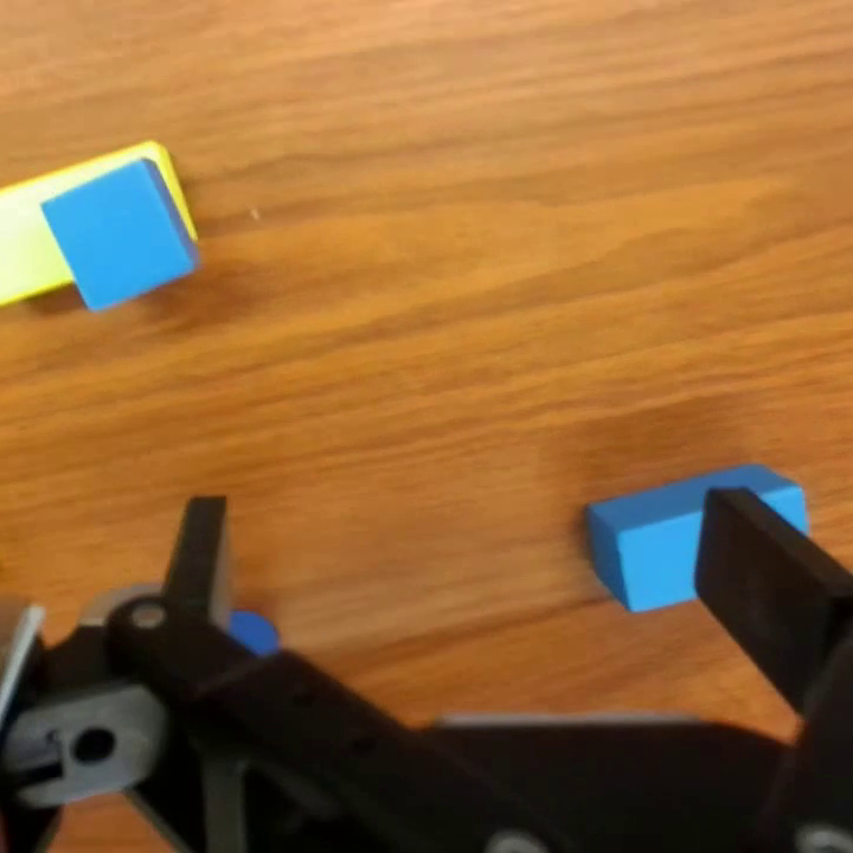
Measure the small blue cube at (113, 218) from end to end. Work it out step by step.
Physical size ≈ 2.9 cm
Edges: (95, 177), (147, 290)
Size in pixels = √((147 - 95)² + (290 - 177)²) = 124 px
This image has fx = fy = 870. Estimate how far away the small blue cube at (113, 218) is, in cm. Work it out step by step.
Distance from the camera = focal length × physical size / size in pixels = 870 × 2.9 / 124 = 20.3 cm
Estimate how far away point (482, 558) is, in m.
0.308
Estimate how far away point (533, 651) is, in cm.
31.8
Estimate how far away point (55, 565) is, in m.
0.303
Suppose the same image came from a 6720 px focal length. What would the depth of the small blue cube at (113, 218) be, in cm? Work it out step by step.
Distance from the camera = focal length × physical size / size in pixels = 6720 × 2.9 / 124 = 157.2 cm
